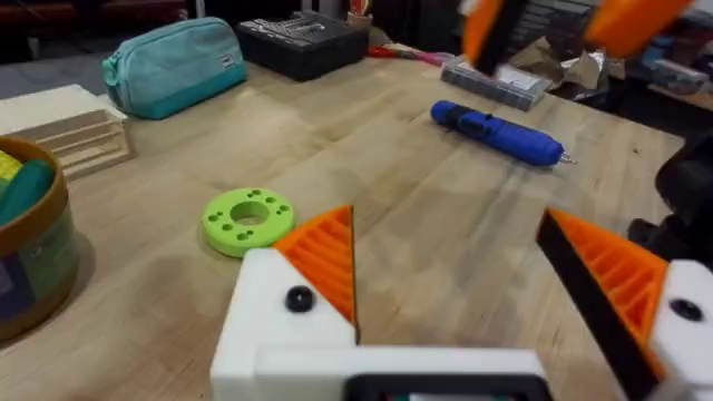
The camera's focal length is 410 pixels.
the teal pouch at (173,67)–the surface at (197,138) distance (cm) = 11.4
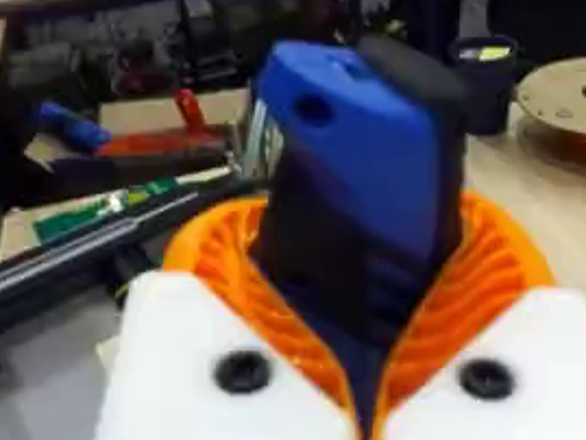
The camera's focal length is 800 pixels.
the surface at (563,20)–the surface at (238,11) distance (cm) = 101.0
